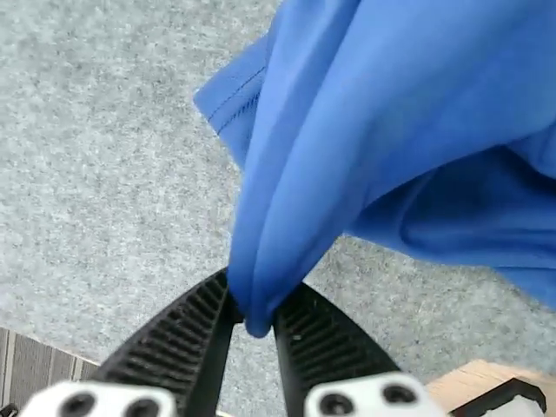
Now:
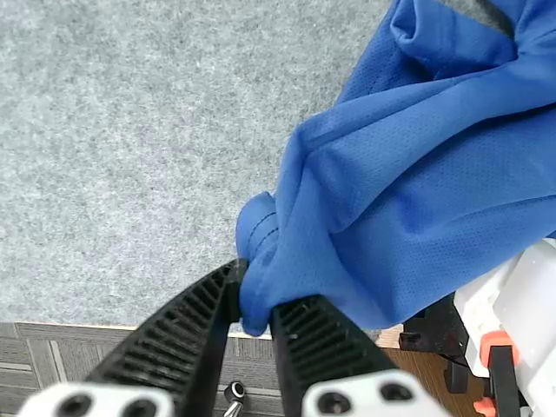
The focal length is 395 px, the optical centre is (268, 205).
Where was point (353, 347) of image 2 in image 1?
on the gripper
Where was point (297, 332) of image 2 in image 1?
on the gripper
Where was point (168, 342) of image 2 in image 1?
on the gripper
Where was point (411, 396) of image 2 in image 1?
on the gripper
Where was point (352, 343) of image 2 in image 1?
on the gripper
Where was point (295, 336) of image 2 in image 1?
on the gripper
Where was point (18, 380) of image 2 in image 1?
out of view
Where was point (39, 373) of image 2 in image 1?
out of view
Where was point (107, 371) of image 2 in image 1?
on the gripper
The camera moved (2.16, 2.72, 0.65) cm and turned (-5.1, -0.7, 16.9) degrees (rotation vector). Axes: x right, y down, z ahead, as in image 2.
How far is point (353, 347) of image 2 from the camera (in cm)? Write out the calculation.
In image 1: it moves with the camera, so can't triangulate
Depth by eye ≈ 9.2 cm
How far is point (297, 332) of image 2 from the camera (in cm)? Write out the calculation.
In image 1: it moves with the camera, so can't triangulate
Depth by eye ≈ 9.9 cm
